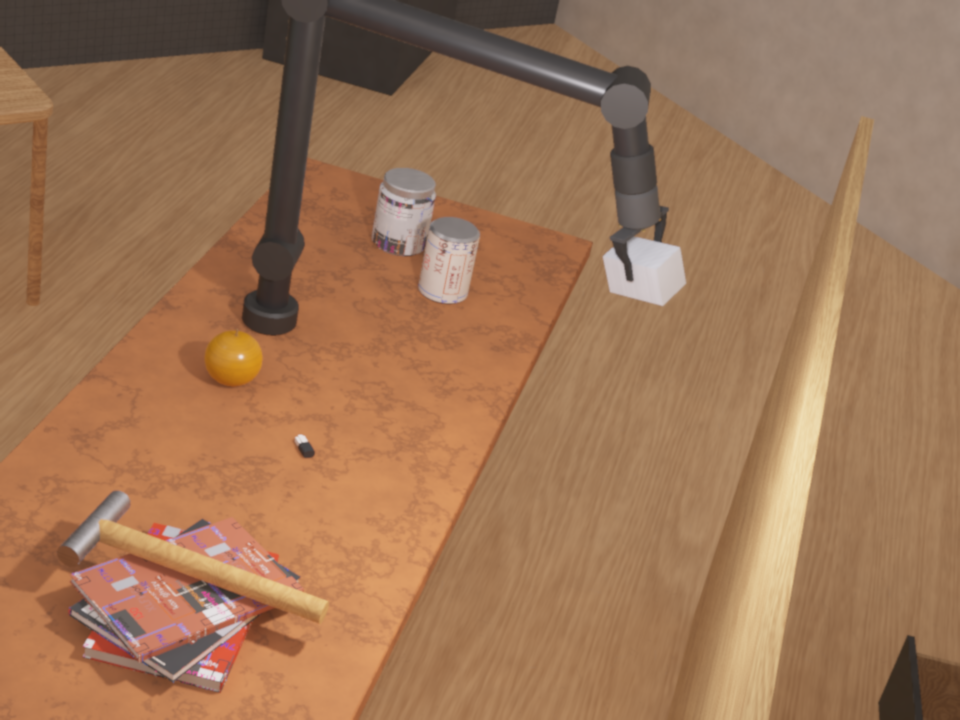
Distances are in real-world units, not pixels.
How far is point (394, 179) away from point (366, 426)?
50.4 centimetres

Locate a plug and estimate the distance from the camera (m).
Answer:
(305,447), 1.991 m

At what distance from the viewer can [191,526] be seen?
1.805 m

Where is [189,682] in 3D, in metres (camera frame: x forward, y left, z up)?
(1.638, 0.295, -0.327)

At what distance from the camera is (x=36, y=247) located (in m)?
3.327

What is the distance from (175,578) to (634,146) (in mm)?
771

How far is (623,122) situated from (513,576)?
1.191 meters

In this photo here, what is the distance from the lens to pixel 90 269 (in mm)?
3565

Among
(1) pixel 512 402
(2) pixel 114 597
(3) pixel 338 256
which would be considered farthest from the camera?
(3) pixel 338 256

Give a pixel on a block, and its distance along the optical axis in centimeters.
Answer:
(648, 271), 206.9 centimeters

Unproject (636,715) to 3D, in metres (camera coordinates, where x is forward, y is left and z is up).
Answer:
(2.696, -0.261, -0.594)

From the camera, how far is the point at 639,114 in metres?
1.967

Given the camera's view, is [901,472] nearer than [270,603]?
No

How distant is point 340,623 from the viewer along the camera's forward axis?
1.755 m

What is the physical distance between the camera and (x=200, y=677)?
1632mm

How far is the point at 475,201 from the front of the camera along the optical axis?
419.2 centimetres

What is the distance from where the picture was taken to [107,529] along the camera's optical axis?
172.3cm

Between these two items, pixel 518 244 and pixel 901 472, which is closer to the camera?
pixel 518 244

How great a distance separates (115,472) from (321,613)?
36.9 centimetres
